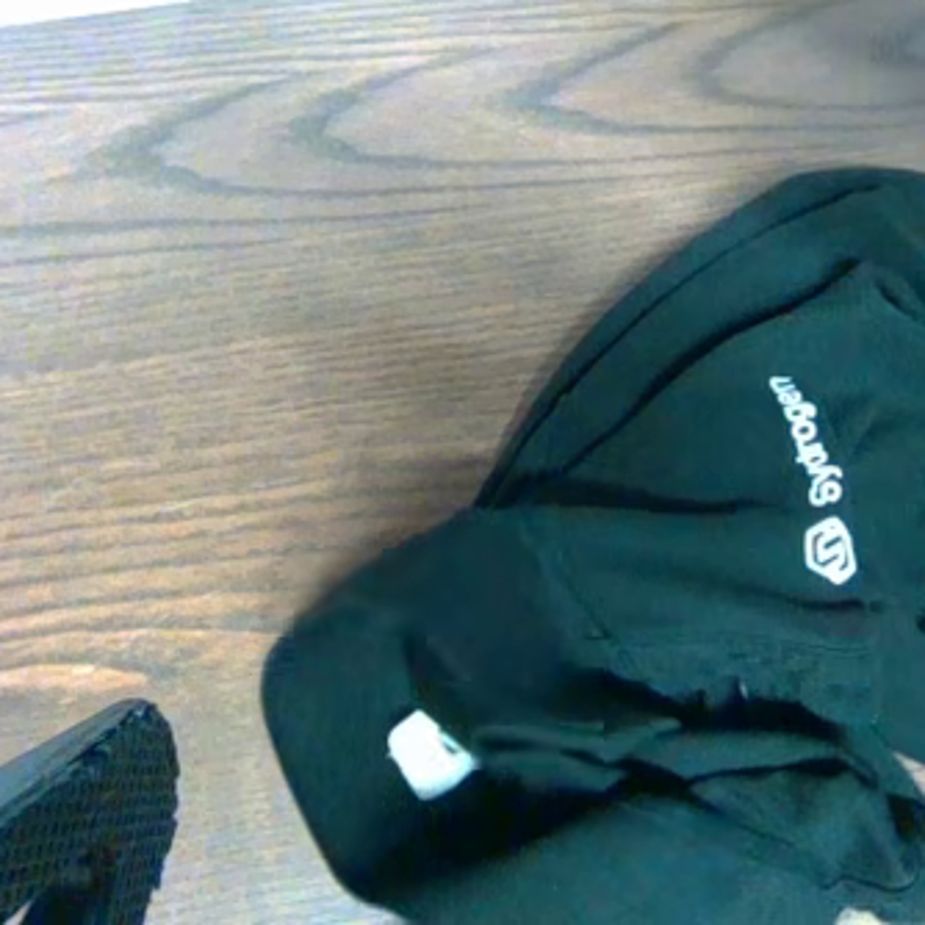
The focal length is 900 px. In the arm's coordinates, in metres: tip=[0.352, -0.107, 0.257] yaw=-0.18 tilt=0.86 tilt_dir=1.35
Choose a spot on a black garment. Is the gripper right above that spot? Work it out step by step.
Black garment: at (912, 477)
Spot straight below the gripper: (524, 790)
Offset right in the picture ~ 0.151 m
Offset up in the picture ~ 0.118 m
Picture right, in the arm's axes = (cos(yaw), sin(yaw)) = (cos(-0.18), sin(-0.18)) = (0.984, -0.179)
Picture up, in the arm's axes = (-sin(yaw), cos(yaw)) = (0.179, 0.984)
Move = offset right * picture right + offset up * picture up = 0.151 * (0.984, -0.179) + 0.118 * (0.179, 0.984) = (0.170, 0.089) m
New position = tip + move = (0.352, -0.107) + (0.170, 0.089) = (0.522, -0.018) m
Length of the move = sqrt(0.170**2 + 0.089**2) = 0.192 m
Lined up (within 0.02 m)? 0.192 >= 0.02, so no
